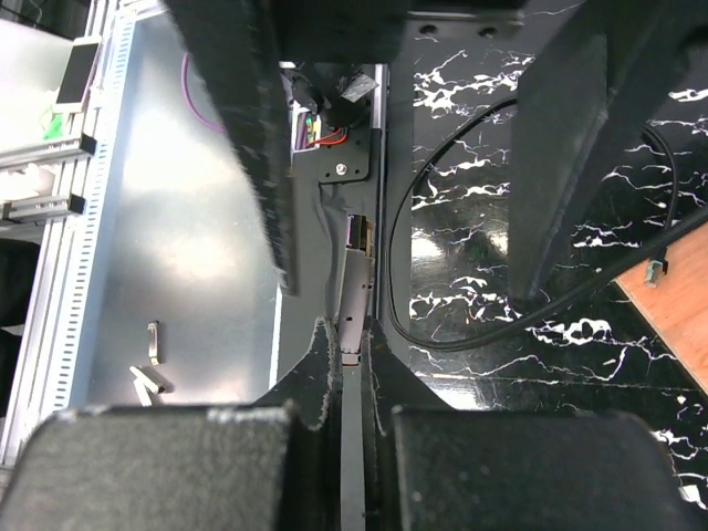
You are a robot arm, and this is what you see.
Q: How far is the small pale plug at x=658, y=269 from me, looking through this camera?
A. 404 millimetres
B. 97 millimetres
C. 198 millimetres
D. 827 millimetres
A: A.
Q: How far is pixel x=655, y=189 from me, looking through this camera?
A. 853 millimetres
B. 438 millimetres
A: B.
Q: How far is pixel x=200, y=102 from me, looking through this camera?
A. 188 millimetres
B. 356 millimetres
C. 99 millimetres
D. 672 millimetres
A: D.
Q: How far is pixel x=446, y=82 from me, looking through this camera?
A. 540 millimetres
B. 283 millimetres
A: A.
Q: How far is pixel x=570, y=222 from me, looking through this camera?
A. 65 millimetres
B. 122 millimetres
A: B.
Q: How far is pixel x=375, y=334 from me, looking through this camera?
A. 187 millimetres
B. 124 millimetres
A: B.
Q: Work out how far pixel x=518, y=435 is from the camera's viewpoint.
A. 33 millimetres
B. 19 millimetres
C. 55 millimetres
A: A.
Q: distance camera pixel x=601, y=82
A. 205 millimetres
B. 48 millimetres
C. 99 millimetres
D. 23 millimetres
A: C.
